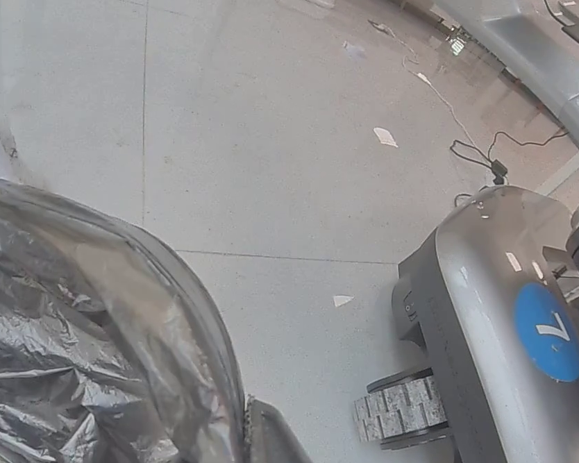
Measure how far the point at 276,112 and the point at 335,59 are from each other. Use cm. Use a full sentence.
The segment joining the point at 276,112 and the point at 335,59 has a length of 58.7 centimetres.

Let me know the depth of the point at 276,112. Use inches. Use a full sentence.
Seen from the camera, the point at 276,112 lies at a depth of 32.0 inches.

